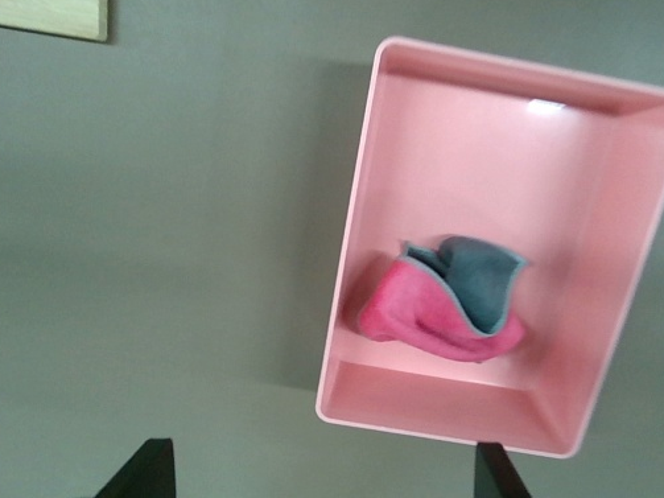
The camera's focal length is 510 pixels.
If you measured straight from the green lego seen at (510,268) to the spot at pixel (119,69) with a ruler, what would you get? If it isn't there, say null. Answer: null
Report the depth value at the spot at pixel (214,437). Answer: It's about 57.5 centimetres away.
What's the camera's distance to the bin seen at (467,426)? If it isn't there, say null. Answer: 47.1 centimetres from the camera.
